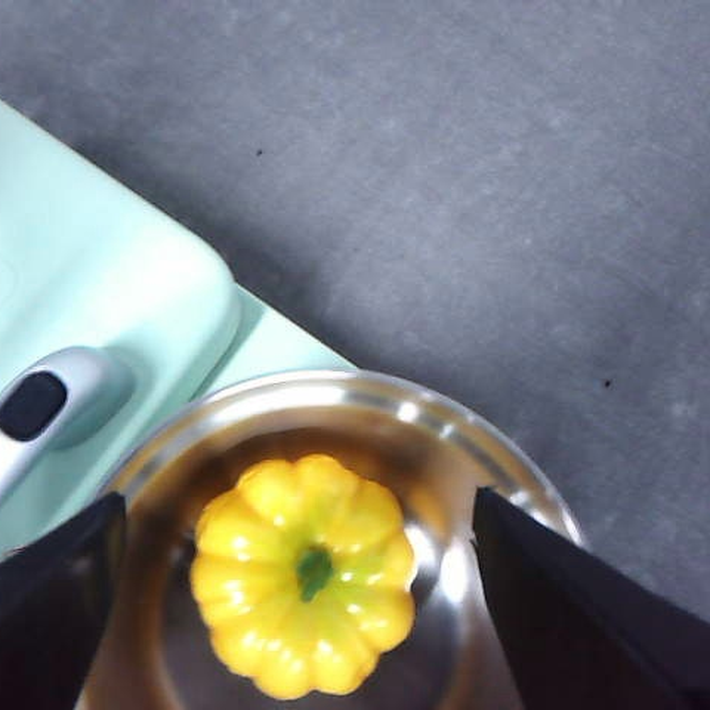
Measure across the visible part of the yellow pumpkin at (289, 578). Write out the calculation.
Physical span ≈ 7.4 cm
Opposite edges: (193, 589), (413, 564)
Span in the image = √((413 − 193)² + (589 − 564)²) = 221 px
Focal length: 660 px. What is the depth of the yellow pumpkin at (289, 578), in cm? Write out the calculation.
Depth = focal length × physical span ÷ span in the image = 660 × 7.4 ÷ 221 = 22.1 cm
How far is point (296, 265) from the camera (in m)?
0.357
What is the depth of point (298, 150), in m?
0.374
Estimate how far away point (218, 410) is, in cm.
19.7
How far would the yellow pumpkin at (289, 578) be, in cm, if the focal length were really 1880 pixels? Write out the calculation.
Depth = focal length × physical span ÷ span in the image = 1880 × 7.4 ÷ 221 = 63.0 cm
